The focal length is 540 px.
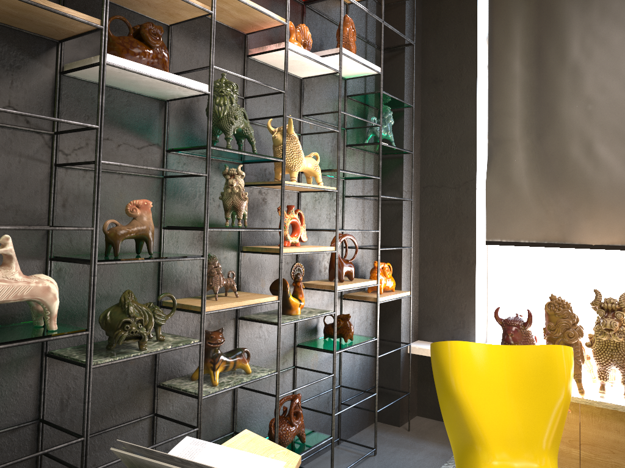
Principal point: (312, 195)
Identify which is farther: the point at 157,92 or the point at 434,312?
the point at 434,312

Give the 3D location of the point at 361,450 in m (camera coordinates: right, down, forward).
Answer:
(0.31, 1.62, 3.41)

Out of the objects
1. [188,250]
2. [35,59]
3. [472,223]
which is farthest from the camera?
[472,223]

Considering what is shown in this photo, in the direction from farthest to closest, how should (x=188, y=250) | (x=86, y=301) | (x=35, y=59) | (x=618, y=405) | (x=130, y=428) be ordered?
(x=618, y=405), (x=188, y=250), (x=130, y=428), (x=86, y=301), (x=35, y=59)

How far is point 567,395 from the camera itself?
240 cm

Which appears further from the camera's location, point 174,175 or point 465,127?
point 465,127

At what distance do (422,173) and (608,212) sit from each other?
1298mm

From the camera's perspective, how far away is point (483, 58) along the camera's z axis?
13.4 feet

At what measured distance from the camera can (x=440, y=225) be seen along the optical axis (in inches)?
159

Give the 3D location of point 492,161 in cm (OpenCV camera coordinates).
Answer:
(128, -24, 385)

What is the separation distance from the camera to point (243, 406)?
2.75 metres

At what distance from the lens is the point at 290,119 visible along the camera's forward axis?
272 centimetres

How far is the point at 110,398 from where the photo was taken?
212 cm

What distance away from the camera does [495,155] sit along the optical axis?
3.84 m

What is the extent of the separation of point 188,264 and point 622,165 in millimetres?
2708

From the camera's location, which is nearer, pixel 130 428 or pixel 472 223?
pixel 130 428

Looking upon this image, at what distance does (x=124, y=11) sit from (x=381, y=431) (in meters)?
3.09

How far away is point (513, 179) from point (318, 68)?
5.46ft

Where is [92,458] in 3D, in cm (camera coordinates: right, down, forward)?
(-84, 100, 205)

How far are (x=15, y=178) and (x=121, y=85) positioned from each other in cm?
54

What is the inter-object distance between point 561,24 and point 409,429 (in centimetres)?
295

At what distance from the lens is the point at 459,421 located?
95.7 inches

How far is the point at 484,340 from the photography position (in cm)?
401
